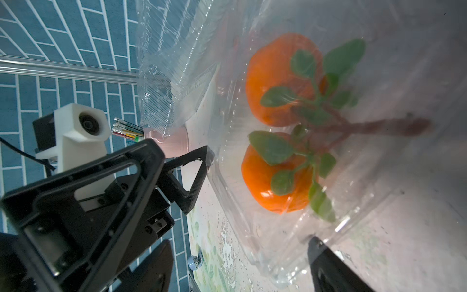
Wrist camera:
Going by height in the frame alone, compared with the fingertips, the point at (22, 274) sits lower.
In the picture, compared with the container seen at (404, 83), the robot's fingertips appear lower.
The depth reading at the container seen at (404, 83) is 9.9 cm.
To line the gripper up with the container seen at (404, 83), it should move 10.1 cm to the right and 7.8 cm up.
